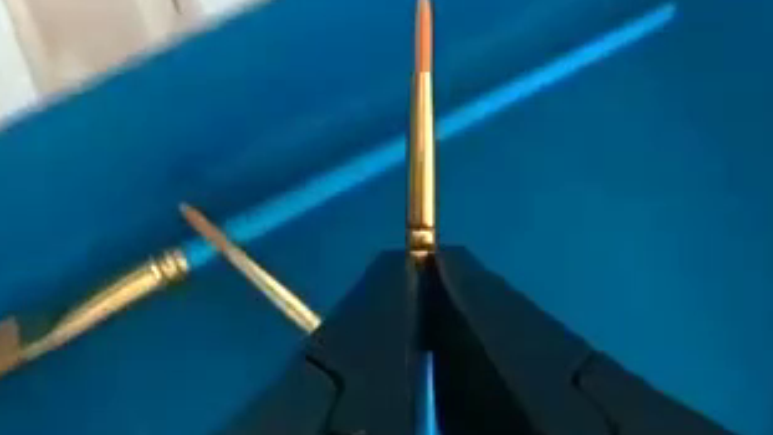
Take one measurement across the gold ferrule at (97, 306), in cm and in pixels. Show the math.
Real span ≈ 3.9 cm
Edges: (28, 345), (184, 258)
Span in pixels = √((184 − 28)² + (345 − 258)²) = 179 px
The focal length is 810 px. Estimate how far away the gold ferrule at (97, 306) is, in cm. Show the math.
Distance = focal length × real span / span in pixels = 810 × 3.9 / 179 = 17.6 cm
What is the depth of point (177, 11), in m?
0.196
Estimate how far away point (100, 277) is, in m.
0.180
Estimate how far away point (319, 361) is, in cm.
7.3
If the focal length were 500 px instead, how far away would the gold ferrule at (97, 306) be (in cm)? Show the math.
Distance = focal length × real span / span in pixels = 500 × 3.9 / 179 = 10.9 cm
